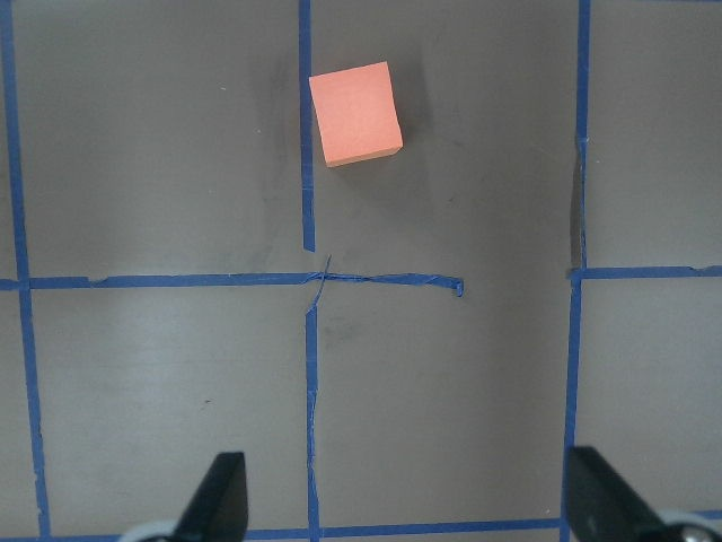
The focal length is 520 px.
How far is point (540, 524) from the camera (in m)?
0.497
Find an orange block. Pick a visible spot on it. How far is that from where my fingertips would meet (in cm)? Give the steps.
Where the fingertips would meet: at (402, 461), depth ~ 16.0 cm
Orange block: at (355, 113), depth ~ 39.0 cm
Ahead = object depth - fingertip depth = 39.0 - 16.0 = 23.0 cm
Right of the fingertips ~ -1.7 cm
Down from the fingertips ~ -17.6 cm
Straight-line distance = sqrt(ahead**2 + right**2 + down**2) = sqrt(23.0**2 + (-1.7)**2 + (-17.6)**2) = 29.0 cm
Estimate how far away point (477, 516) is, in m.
0.493
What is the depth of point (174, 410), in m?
0.466
